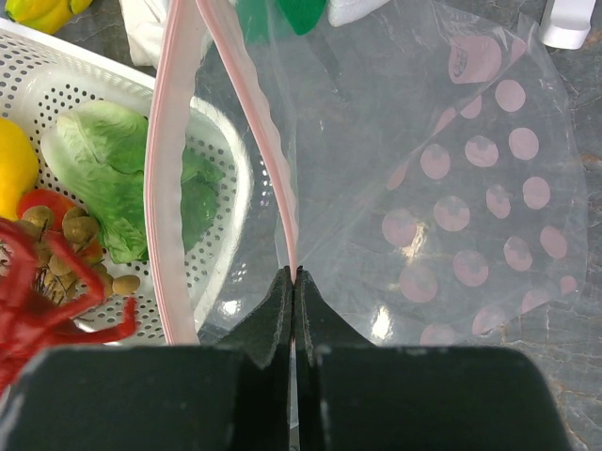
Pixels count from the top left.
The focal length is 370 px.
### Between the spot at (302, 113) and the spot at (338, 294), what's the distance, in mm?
~186 mm

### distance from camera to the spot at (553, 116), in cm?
~31.6 cm

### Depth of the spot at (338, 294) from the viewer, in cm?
~37.5 cm

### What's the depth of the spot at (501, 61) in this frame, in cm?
~32.0 cm

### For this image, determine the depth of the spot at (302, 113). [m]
~0.364 m

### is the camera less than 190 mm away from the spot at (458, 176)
no

